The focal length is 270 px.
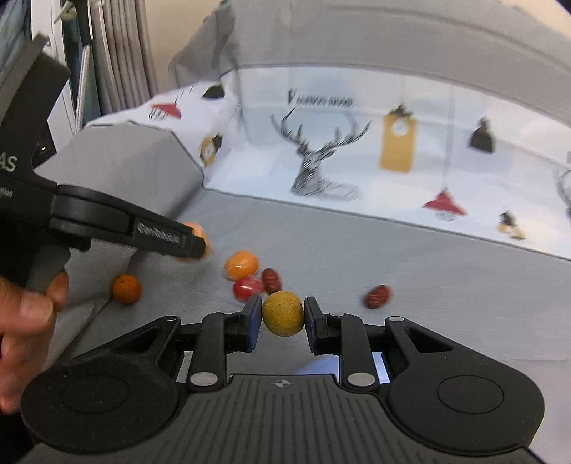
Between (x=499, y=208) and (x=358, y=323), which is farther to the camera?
(x=499, y=208)

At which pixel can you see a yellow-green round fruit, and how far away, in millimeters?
[284,313], 133 millimeters

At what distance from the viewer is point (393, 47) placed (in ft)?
1.200

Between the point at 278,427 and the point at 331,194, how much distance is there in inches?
17.23

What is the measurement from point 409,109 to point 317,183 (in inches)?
9.08

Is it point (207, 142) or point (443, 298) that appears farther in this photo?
point (207, 142)

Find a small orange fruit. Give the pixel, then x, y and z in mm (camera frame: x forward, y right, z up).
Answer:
(126, 288), at (289, -196, -61)

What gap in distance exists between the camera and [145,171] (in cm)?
35.3

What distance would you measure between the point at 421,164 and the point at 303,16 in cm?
37.1

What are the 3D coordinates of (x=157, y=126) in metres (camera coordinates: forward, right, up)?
(0.393, -0.214, 0.194)

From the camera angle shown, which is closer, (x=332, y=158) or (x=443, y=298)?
(x=443, y=298)

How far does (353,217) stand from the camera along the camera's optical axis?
405 mm

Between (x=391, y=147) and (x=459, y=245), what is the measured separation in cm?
21.8

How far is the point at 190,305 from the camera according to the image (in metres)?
0.297

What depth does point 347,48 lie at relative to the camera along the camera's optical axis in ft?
1.305

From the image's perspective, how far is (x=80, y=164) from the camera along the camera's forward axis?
294mm

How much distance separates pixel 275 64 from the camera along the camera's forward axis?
0.452 m

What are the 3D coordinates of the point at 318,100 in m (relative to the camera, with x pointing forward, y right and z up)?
(0.466, 0.068, 0.269)

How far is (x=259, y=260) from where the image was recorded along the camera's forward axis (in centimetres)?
34.9

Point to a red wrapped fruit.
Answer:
[247, 287]
